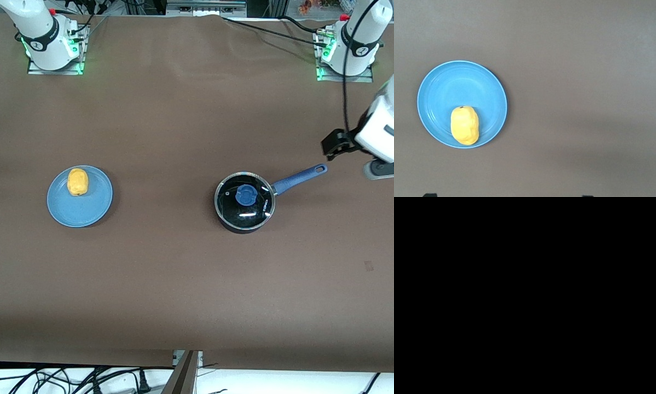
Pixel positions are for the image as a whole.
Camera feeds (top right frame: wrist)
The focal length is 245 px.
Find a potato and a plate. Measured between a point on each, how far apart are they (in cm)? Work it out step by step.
Potato: at (464, 126), depth ~ 52.0 cm
Plate: at (450, 88), depth ~ 54.8 cm
Offset across the image ~ 9.2 cm
Depth offset = 54.8 - 52.0 = 2.8 cm
Total distance = sqrt(offset across the image**2 + depth offset**2) = sqrt(9.2**2 + 2.8**2) = 9.6 cm
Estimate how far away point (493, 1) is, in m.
0.514
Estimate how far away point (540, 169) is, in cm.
59.5
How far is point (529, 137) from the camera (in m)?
0.578
